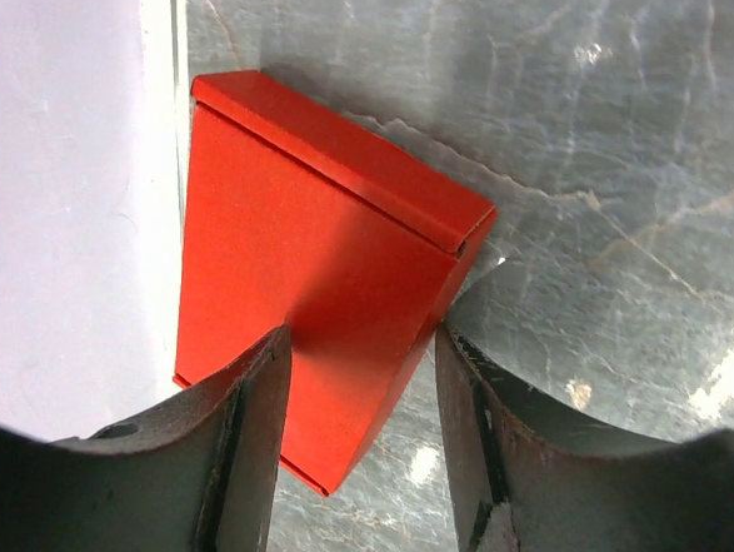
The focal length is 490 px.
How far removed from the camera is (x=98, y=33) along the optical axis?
175mm

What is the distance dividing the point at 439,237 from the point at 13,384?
0.241 metres

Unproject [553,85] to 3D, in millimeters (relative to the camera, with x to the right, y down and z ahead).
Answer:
(41, -41, 106)

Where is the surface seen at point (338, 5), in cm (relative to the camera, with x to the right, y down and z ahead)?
(-0.7, -6.8, 12.2)

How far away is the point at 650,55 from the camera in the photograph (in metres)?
0.095

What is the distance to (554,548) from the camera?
0.199ft

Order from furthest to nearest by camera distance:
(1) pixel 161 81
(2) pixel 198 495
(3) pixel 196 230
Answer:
(1) pixel 161 81
(3) pixel 196 230
(2) pixel 198 495

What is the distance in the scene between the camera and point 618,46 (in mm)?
97

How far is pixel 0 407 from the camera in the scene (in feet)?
0.793

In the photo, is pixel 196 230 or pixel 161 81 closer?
pixel 196 230

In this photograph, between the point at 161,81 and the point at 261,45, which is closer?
the point at 261,45

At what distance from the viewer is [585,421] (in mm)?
80

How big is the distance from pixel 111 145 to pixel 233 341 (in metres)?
0.107

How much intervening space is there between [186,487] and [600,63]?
4.24 inches

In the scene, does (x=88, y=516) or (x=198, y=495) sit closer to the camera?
(x=88, y=516)

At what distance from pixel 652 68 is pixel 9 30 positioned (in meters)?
0.199

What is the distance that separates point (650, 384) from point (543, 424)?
0.067 metres

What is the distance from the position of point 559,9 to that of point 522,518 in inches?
3.74

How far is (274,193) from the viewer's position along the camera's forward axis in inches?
5.02

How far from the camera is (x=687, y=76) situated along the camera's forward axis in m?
0.093

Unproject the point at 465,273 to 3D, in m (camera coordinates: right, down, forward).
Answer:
(0.027, -0.001, 0.134)

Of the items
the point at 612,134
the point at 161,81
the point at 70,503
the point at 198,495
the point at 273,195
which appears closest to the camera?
the point at 70,503

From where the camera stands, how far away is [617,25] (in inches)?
3.75
